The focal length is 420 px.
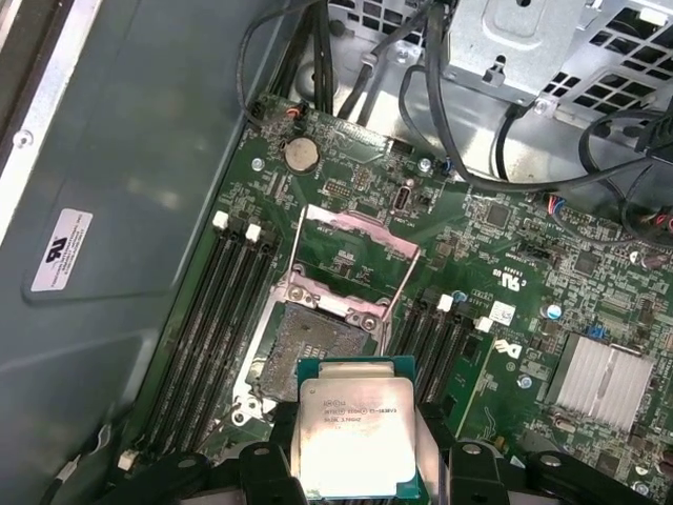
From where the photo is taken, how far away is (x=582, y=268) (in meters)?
0.244

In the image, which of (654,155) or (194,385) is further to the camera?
(194,385)

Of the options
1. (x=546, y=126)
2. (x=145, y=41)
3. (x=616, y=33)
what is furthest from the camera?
(x=546, y=126)

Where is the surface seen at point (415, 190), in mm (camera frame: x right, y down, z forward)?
(49, -40, 250)

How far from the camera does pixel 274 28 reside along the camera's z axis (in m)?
0.243

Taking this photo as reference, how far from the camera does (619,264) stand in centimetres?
24.4

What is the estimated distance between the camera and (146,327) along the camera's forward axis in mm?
236

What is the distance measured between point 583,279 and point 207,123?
0.750ft

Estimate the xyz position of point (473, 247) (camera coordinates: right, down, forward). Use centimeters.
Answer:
(8.3, -0.6, 24.7)

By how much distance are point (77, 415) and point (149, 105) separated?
15.2 cm

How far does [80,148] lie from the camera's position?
0.427ft

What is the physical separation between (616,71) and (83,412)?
324 mm

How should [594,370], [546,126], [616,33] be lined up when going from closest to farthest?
[616,33], [594,370], [546,126]

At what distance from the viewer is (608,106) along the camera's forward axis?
24.5cm

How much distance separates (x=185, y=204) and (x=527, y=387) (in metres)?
0.220

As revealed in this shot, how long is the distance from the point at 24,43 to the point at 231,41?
0.113m

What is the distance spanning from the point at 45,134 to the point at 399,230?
18.4 cm

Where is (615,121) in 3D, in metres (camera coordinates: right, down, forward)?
(0.175, -0.084, 0.256)

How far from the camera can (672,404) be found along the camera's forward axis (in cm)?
23.9

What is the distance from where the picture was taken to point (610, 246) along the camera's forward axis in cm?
24.5

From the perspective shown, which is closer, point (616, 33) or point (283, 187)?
point (616, 33)

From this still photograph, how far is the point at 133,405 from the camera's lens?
0.823 feet

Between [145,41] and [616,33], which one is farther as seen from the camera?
[616,33]
